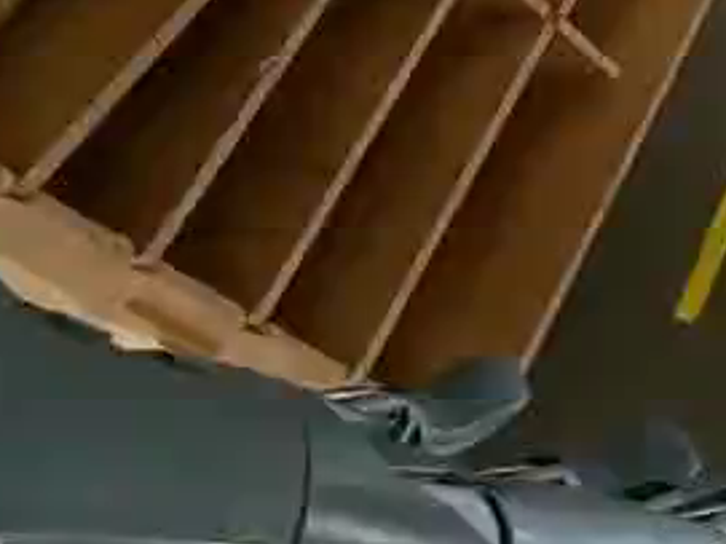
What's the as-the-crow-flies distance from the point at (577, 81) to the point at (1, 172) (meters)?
Looks like 0.14 m.
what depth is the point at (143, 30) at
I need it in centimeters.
25 cm.
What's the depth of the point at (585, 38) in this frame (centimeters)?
I'd estimate 29 cm.
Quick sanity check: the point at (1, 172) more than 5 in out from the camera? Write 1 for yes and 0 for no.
1
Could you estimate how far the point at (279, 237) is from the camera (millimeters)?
Estimated at 262 mm.
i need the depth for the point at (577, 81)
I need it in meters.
Its depth is about 0.31 m.
